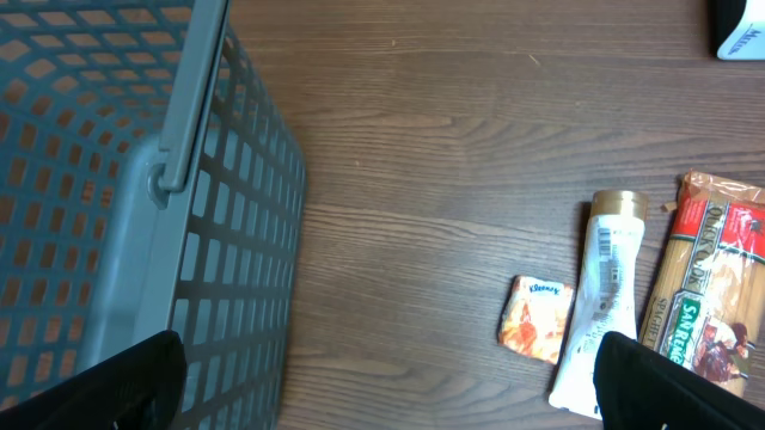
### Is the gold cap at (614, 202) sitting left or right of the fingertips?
Going by the photo, right.

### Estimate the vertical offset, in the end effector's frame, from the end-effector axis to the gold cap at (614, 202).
Go 76 millimeters down.

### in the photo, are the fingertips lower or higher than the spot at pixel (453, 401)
The fingertips are higher in the photo.

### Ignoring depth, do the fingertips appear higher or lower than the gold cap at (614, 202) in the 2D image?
The fingertips are lower in the 2D image.

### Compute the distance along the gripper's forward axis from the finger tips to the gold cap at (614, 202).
Around 262 millimeters forward.

